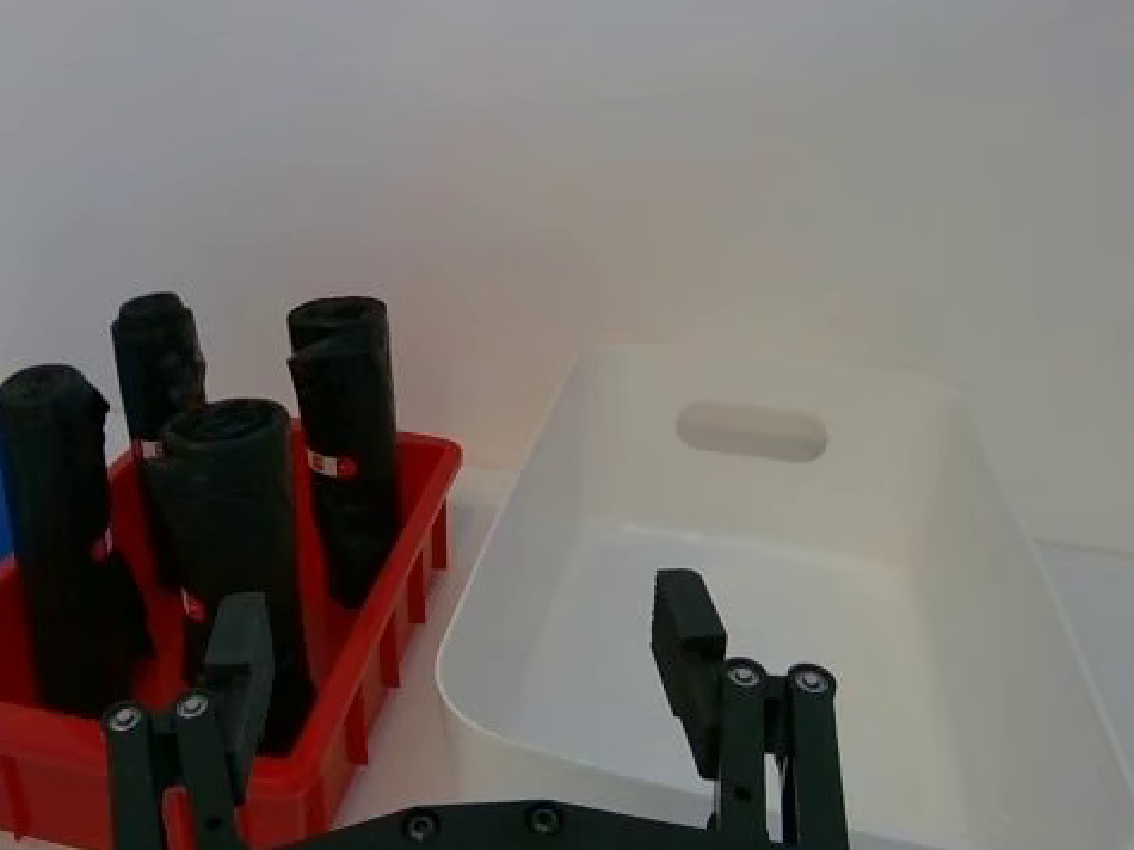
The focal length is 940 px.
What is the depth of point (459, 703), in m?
0.311
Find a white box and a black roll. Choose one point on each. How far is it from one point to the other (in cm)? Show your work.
White box: pixel (829, 495), depth ≈ 50.1 cm
Black roll: pixel (340, 335), depth ≈ 42.6 cm
Gap in the image plane ≈ 26.8 cm
Depth gap = 50.1 - 42.6 = 7.5 cm
Distance = √(gap in the image plane² + depth gap²) = √(26.8² + 7.5²) = 27.8 cm
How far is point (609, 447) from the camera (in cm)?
53.0
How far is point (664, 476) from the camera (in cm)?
52.9
